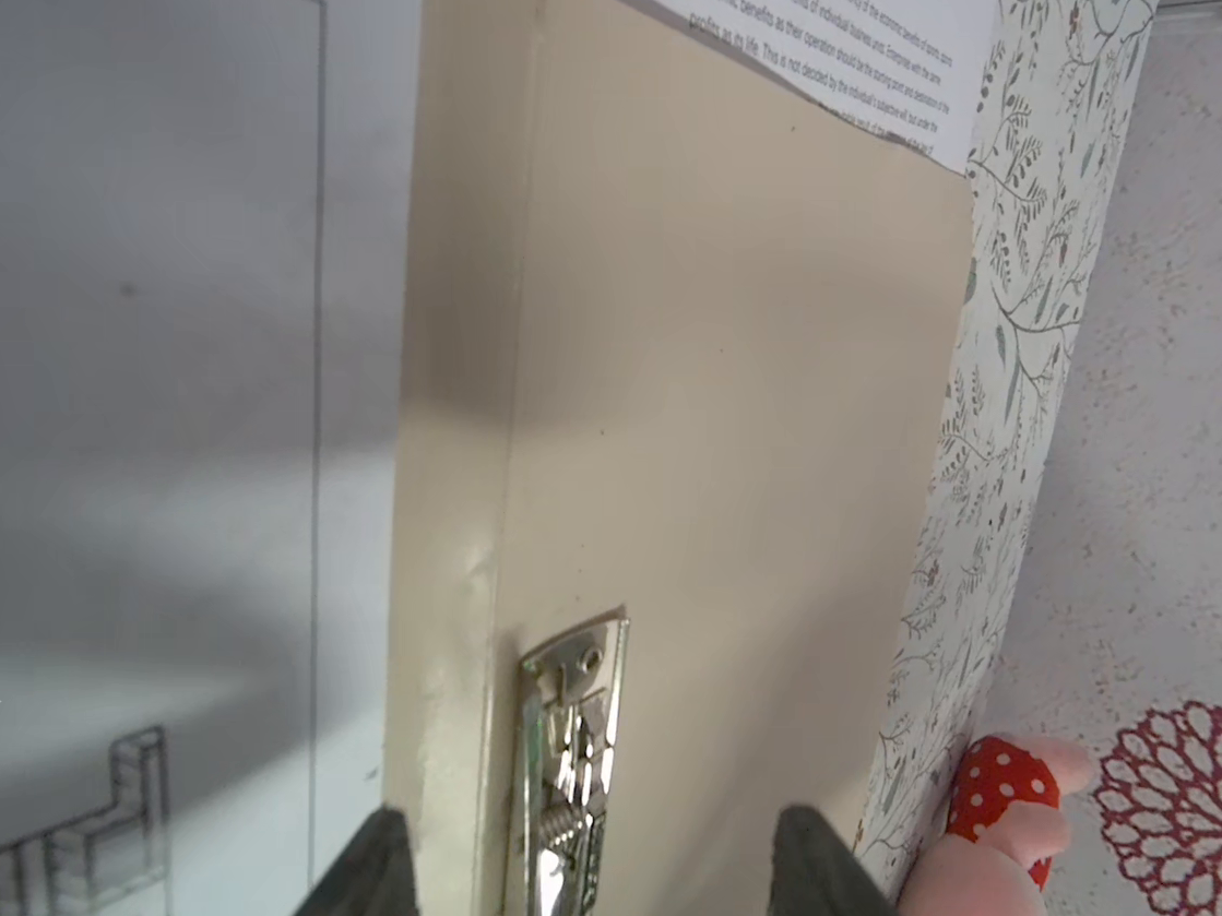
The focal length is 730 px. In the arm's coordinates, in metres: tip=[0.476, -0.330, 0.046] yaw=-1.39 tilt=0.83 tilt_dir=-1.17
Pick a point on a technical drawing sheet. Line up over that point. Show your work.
Technical drawing sheet: at (19, 62)
Spot straight below the gripper: (422, 716)
Gap right in the image ≈ -0.037 m
Gap up in the image ≈ 0.087 m
Image right, in the arm's axes = (cos(yaw), sin(yaw)) = (cos(-1.39), sin(-1.39)) = (0.180, -0.984)
Image up, in the arm's axes = (-sin(yaw), cos(yaw)) = (0.984, 0.180)
Move = gap right · image right + gap up · image up = -0.037 · (0.180, -0.984) + 0.087 · (0.984, 0.180) = (0.079, 0.052) m
Target = tip + move = (0.476, -0.330) + (0.079, 0.052) = (0.555, -0.278) m
Length of the move = √(0.079² + 0.052²) = 0.095 m
Lined up already (within 0.02 m)? 0.095 ≥ 0.02, so no
